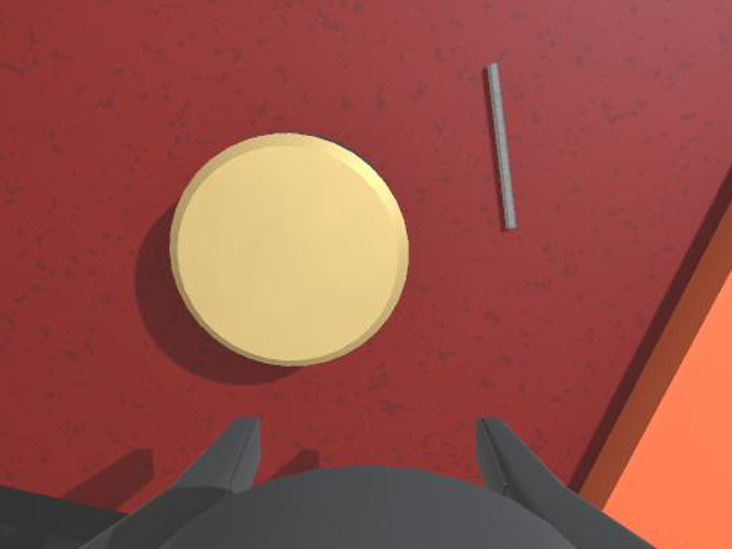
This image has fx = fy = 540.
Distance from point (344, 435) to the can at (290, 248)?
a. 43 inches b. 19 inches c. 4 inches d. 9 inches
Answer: c
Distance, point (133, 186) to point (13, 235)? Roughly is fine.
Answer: 2 inches
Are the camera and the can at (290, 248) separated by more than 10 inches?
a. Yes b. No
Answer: b
